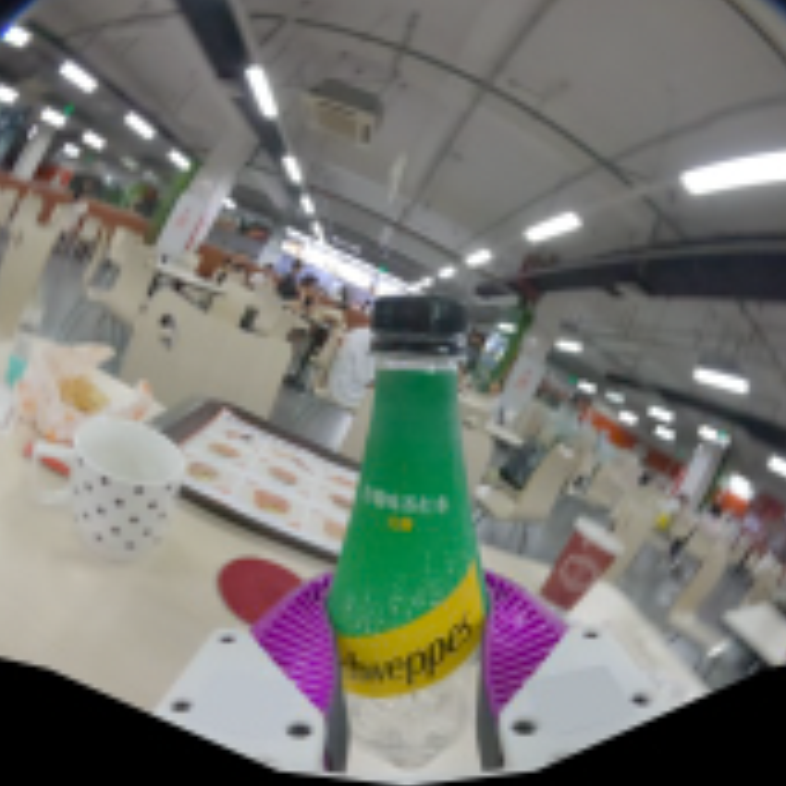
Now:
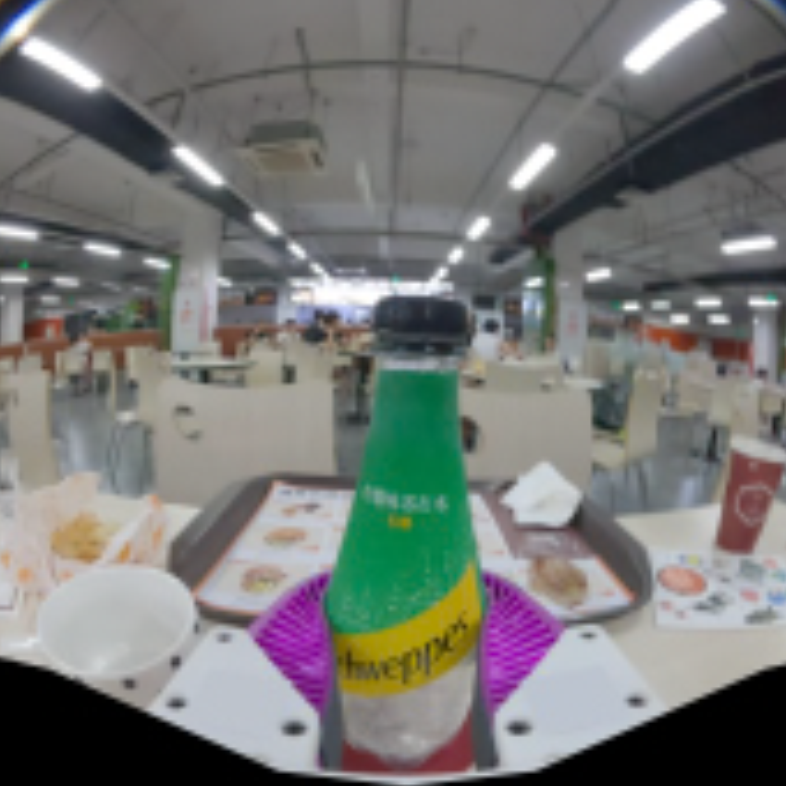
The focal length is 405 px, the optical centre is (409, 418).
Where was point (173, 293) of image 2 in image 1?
[180, 195]
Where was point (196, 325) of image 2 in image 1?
[186, 234]
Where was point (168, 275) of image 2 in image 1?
[184, 176]
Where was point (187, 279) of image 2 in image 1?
[198, 187]
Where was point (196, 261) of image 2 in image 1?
[214, 174]
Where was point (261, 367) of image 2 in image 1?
[228, 300]
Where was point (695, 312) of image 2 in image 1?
[645, 417]
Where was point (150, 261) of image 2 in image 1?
[174, 155]
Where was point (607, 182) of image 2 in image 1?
[615, 270]
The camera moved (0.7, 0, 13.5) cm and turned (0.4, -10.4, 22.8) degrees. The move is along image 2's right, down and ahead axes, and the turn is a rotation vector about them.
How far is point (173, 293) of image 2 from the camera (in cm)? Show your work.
In image 1: (180, 195)
Lens distortion: too large to triangulate
Estimated depth ~ 627.7 cm
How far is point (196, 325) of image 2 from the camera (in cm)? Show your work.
In image 1: (186, 234)
Lens distortion: too large to triangulate
Estimated depth ~ 620.6 cm
